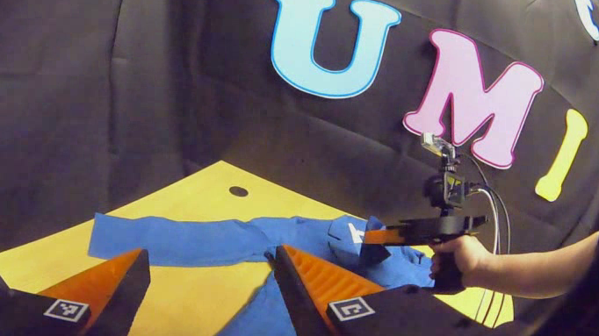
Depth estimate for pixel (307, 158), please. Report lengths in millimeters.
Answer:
Approximately 752 millimeters
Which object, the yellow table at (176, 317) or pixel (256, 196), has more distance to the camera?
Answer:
Pixel (256, 196)
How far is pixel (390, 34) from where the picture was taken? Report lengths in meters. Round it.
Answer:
Approximately 0.56 meters
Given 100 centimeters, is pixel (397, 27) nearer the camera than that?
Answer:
Yes
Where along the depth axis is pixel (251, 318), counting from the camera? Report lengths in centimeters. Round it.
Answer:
Approximately 34 centimeters
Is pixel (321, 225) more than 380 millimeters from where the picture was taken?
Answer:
Yes
